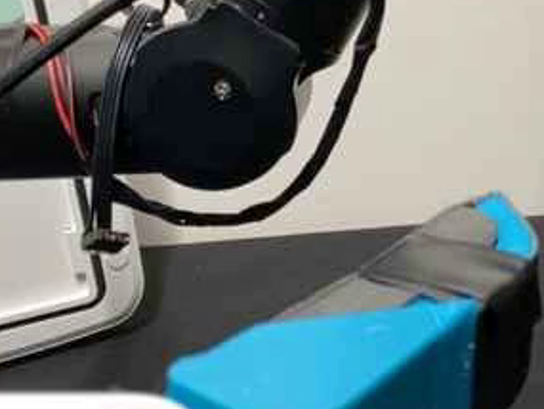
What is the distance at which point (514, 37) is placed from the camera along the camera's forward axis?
0.703m

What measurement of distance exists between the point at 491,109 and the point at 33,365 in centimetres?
41.5

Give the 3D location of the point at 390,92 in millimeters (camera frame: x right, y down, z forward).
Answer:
(103, -98, 734)

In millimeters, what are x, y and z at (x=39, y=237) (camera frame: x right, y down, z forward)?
(-159, 22, 620)

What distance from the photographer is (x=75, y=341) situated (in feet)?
2.128

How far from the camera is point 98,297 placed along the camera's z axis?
63.2 cm

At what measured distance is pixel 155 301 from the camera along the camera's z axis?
69.0 cm

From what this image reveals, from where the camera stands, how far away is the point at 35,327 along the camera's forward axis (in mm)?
627

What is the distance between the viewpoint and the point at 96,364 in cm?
61.2

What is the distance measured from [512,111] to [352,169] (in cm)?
15.1

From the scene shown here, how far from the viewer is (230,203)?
0.784m

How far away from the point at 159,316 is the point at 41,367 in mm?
88

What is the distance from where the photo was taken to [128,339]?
25.18 inches

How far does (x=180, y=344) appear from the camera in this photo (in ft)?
2.026

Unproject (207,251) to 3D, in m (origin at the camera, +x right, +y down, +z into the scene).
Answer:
(-0.056, 0.040, 0.769)
